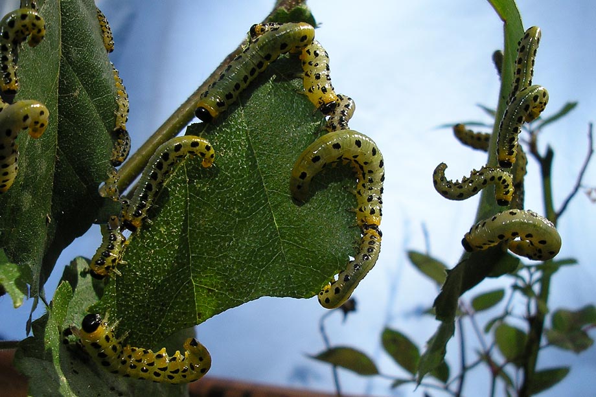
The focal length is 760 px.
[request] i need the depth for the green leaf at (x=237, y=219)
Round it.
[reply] 10 cm
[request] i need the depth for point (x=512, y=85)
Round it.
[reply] 11 cm
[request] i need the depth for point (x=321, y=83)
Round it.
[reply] 10 cm
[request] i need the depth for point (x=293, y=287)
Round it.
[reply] 9 cm
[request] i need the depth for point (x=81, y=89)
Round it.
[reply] 10 cm
